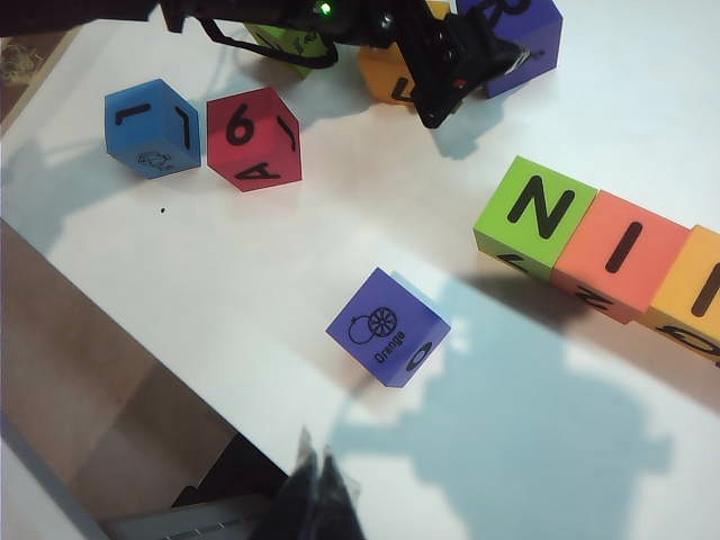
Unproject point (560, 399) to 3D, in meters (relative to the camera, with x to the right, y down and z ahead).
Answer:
(0.122, 0.083, 0.323)

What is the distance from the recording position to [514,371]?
13.13 inches

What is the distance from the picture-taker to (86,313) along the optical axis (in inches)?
58.78

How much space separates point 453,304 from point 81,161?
14.47 inches

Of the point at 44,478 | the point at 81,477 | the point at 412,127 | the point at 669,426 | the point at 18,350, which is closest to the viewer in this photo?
the point at 669,426

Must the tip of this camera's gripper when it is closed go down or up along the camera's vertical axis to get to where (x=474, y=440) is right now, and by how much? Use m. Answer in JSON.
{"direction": "down", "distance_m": 0.074}

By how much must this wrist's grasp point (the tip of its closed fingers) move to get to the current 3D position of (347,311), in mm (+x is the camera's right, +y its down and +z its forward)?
(-3, -10, 223)

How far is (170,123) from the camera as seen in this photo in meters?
0.402

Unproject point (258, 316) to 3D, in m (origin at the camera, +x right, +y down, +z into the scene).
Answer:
(-0.083, 0.037, 0.393)

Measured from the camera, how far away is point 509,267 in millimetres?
349

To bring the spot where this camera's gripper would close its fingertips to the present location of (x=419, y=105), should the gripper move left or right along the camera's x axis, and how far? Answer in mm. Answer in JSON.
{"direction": "right", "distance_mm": 38}

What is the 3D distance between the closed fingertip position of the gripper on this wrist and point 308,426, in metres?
0.280

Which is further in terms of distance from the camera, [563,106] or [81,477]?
[81,477]

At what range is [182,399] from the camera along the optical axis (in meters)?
1.348

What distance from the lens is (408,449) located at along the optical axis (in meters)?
0.341

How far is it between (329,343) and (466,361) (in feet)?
0.325

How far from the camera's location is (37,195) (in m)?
0.482

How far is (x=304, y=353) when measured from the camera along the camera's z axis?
376mm

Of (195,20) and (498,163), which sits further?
(195,20)

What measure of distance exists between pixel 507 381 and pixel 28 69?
1.712 ft

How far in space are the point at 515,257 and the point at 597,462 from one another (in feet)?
0.436

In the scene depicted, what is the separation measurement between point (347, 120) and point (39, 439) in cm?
151.0

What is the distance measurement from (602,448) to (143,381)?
133.0 cm

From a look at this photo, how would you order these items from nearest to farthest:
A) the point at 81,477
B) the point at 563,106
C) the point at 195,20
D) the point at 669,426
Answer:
1. the point at 669,426
2. the point at 563,106
3. the point at 195,20
4. the point at 81,477

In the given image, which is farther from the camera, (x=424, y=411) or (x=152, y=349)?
(x=152, y=349)

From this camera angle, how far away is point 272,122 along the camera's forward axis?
36.5 centimetres

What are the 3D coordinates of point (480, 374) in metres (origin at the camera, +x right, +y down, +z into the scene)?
(0.076, 0.070, 0.339)
